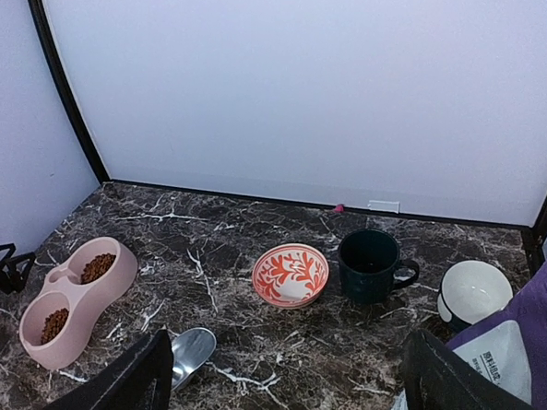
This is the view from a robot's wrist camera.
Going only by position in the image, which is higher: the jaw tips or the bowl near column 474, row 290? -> In the image, the bowl near column 474, row 290 appears higher than the jaw tips.
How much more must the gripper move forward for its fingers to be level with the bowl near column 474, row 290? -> Around 21.7 centimetres forward.
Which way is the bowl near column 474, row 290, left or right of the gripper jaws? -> Right, judging by the image.
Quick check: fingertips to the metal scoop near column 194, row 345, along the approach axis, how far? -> Approx. 18.3 centimetres.
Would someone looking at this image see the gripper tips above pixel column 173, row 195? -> No.
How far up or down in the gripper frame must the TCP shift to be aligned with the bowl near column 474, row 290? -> Shift 20.2 centimetres down.
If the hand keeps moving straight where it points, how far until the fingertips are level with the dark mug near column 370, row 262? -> 32.3 centimetres in the pointing direction.
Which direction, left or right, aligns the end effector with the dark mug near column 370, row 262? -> I'm going with right.
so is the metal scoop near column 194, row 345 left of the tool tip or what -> Yes
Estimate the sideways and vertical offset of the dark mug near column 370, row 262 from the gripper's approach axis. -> It's 13.2 centimetres right and 22.3 centimetres down.
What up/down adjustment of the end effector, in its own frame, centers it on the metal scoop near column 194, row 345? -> The gripper should go 25.8 centimetres down.
